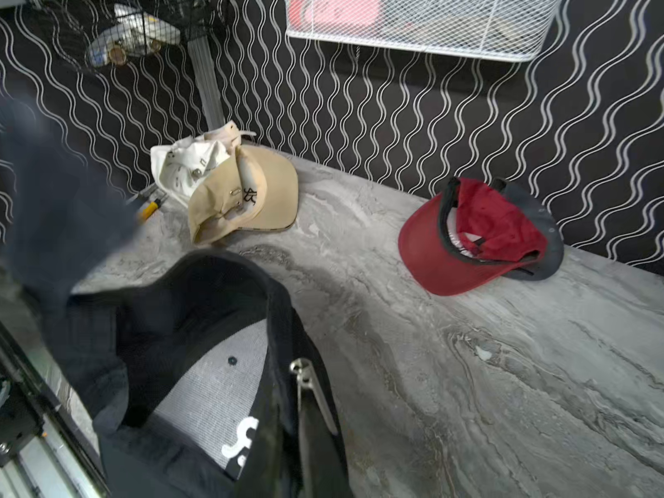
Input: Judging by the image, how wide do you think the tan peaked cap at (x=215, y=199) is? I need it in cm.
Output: about 16.4cm
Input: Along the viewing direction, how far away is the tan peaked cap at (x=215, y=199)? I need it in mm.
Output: about 614mm
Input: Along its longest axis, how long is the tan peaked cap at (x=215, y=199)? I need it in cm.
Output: about 24.1cm
